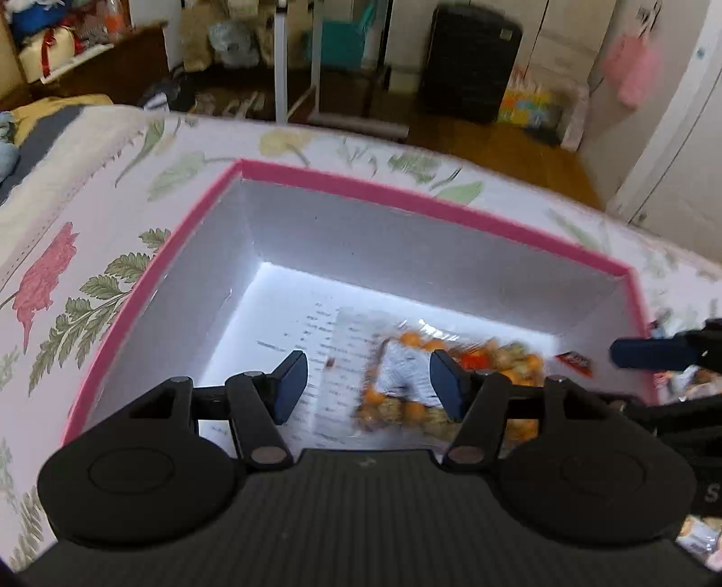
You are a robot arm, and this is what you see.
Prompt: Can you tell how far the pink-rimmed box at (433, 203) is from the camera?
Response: 19.6 cm.

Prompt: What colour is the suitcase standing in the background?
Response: Black

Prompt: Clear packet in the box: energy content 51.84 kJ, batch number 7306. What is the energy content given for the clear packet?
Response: 51.84 kJ

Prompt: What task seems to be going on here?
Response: The gripper seems to be putting packets into an open box or taking them out of it.

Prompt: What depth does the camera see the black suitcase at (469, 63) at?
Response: 112.8 cm.

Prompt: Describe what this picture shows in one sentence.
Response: A black gripper is over an open box holding a clear packet of small round items, on a leafy, flowery cloth in a room with a wooden floor.

